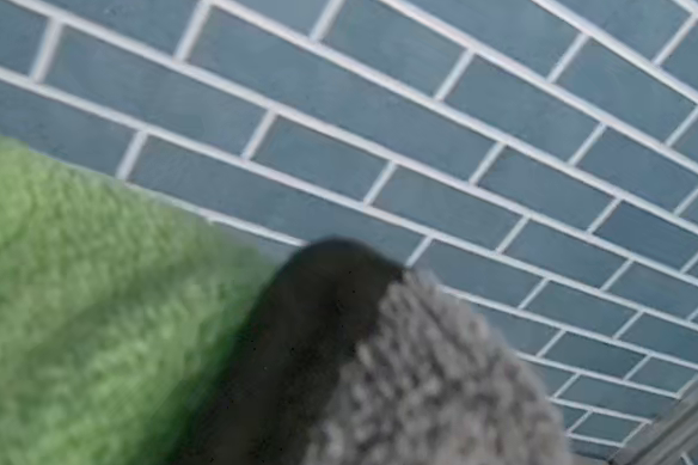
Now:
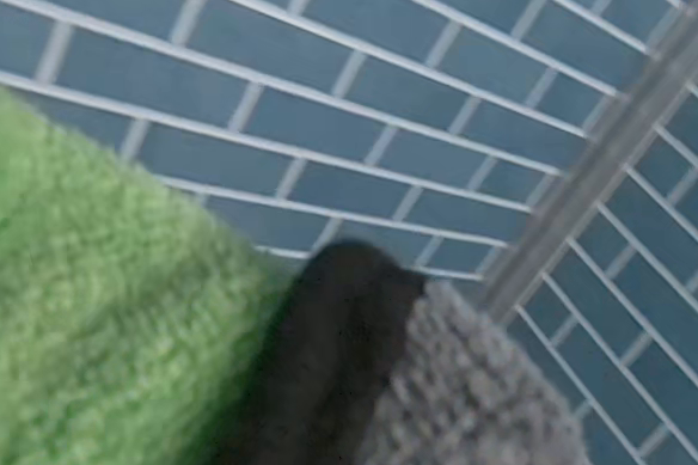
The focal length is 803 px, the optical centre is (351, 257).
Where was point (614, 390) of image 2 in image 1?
out of view
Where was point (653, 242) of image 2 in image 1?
out of view
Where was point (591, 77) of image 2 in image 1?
out of view
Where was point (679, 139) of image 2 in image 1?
out of view
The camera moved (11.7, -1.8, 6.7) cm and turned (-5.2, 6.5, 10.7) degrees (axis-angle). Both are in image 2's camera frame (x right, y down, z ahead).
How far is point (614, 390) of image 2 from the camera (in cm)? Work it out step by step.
Same point in image 1: out of view, so can't triangulate
Depth: about 69.3 cm
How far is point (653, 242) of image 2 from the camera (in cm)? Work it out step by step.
Same point in image 1: out of view, so can't triangulate
Depth: about 67.6 cm
